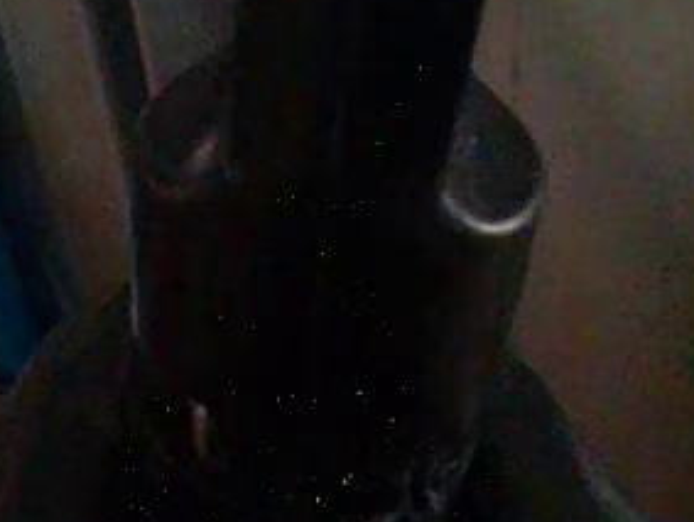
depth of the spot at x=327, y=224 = 5.6 cm
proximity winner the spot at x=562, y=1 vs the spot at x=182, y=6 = the spot at x=182, y=6
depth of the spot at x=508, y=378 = 7.1 cm
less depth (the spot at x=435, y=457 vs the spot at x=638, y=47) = the spot at x=435, y=457
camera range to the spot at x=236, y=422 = 6.0 cm
